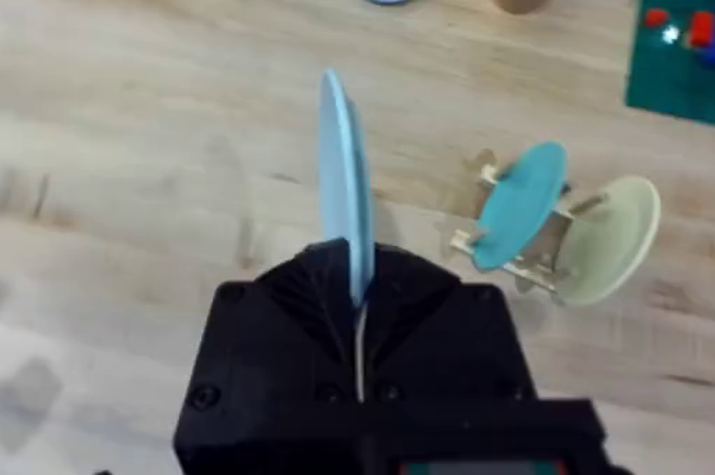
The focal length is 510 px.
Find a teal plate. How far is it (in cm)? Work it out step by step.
Pixel: (524, 201)
Opposite edges: (487, 269), (551, 141)
Span in pixels = √((551 − 487)² + (269 − 141)²) = 143 px
Real span ≈ 11.4 cm
Depth = focal length × real span / span in pixels = 510 × 11.4 / 143 = 40.7 cm
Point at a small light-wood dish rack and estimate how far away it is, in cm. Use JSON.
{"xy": [536, 278], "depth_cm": 45.2}
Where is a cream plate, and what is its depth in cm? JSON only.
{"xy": [606, 238], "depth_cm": 40.1}
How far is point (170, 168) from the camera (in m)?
0.478
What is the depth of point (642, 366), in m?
0.452
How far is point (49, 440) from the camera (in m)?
0.427
